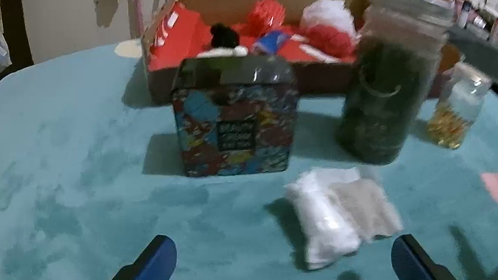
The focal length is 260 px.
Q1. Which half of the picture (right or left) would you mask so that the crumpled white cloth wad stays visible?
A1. left

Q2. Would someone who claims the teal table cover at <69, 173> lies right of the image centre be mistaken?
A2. yes

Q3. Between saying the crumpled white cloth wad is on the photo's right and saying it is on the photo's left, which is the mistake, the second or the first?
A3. the second

